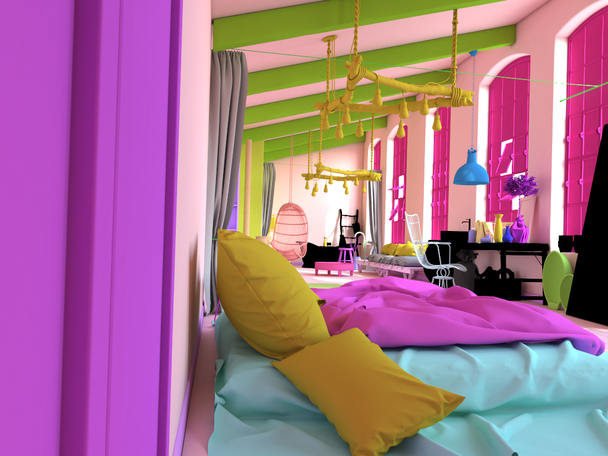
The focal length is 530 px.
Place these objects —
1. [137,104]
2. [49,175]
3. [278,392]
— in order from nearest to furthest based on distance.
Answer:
[49,175] < [137,104] < [278,392]

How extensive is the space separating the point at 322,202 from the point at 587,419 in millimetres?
13669

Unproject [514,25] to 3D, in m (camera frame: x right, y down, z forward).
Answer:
(3.18, -3.15, 7.95)

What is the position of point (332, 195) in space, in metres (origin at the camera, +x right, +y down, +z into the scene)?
(0.87, -1.18, 15.95)

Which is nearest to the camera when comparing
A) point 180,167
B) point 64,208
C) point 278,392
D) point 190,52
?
point 64,208

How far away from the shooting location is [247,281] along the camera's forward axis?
2.32m

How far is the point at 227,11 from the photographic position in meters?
5.12

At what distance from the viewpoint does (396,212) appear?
44.4ft

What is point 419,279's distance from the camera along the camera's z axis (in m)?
11.1

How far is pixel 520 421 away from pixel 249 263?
1348 mm

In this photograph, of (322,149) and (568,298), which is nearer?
(568,298)

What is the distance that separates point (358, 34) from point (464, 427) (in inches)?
222

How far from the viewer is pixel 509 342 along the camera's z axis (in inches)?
114

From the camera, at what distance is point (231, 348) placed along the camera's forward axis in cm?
265

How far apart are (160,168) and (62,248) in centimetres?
74

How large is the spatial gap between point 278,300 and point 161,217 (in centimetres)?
121

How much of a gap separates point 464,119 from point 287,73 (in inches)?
151

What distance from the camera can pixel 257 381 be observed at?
2.26 metres

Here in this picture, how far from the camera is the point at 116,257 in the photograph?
1.82 ft

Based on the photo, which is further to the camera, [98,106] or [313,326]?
[313,326]

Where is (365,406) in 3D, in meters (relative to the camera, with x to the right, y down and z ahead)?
(0.22, 0.63, 1.92)

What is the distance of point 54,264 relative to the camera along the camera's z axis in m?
0.42

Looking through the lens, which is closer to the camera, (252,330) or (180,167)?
(180,167)
